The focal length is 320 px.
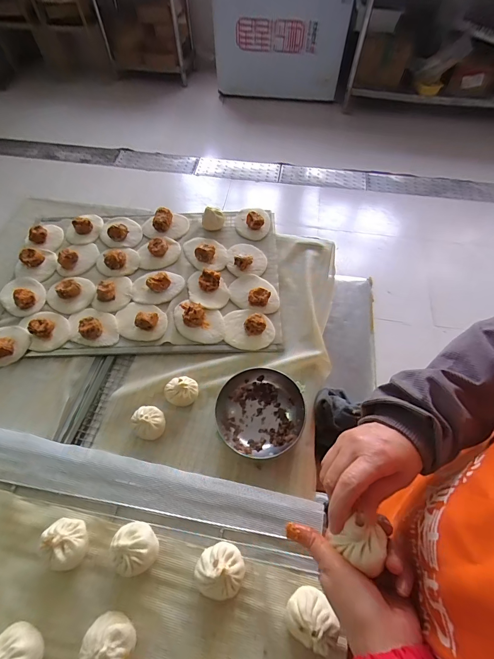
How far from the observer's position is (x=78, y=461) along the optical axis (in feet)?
1.545

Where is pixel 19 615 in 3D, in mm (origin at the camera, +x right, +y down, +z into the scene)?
(-269, 337, 382)

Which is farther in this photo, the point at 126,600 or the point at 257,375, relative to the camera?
the point at 257,375

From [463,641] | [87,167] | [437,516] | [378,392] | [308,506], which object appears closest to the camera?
[463,641]

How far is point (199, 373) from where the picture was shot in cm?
61.8

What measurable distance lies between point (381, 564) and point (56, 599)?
38.0 cm

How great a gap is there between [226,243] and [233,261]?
6.6 centimetres

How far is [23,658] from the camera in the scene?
1.108 feet

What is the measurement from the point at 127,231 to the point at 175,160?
77.93 inches

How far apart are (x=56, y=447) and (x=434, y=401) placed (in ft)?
1.684

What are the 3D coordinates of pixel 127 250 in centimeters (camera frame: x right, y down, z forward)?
(-28.2, -18.7, 76.4)

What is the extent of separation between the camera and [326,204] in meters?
2.126

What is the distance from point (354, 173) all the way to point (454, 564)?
2.480 meters

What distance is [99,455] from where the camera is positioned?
0.479m

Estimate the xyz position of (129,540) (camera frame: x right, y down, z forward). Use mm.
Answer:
(-139, 250, 382)

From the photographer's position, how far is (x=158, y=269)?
2.416ft

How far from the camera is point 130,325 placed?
2.137 ft

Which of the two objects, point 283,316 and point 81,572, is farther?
point 283,316

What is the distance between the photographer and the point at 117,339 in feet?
2.110

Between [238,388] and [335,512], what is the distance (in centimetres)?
31.0

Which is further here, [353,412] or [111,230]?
[111,230]

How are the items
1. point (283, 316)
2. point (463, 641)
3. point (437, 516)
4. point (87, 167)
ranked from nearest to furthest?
point (463, 641), point (437, 516), point (283, 316), point (87, 167)

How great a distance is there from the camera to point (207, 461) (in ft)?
1.768
